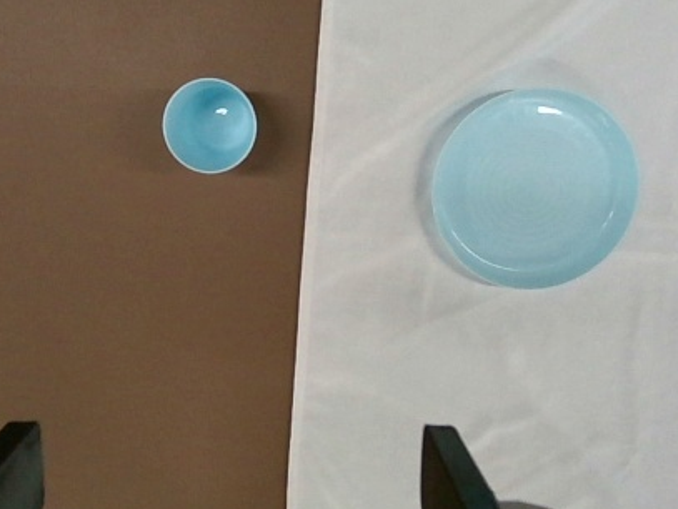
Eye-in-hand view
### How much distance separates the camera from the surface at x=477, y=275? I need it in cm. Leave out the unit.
63.2

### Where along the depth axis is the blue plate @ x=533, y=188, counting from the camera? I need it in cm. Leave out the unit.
61.5

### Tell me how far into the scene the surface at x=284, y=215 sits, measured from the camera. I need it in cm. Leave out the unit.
61.3

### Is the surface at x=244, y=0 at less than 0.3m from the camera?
no

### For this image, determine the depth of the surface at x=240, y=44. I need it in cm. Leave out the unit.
57.4

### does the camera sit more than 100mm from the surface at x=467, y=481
yes

